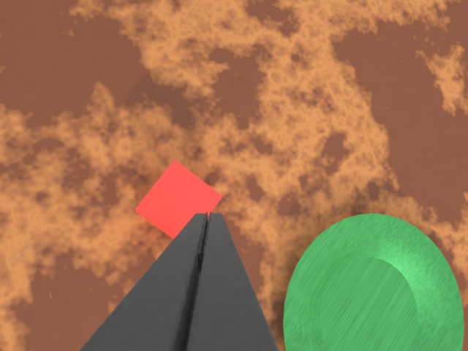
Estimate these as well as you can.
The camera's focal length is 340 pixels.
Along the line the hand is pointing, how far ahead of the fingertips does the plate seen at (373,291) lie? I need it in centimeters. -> roughly 10.7 cm
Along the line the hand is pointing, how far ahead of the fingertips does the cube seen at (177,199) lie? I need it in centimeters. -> roughly 6.7 cm
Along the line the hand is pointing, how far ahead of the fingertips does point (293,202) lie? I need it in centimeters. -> roughly 12.6 cm
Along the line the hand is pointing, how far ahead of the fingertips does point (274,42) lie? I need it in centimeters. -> roughly 18.4 cm
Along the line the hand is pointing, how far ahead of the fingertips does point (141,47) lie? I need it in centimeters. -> roughly 14.9 cm
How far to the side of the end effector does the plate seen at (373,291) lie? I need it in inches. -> right 5.0 in
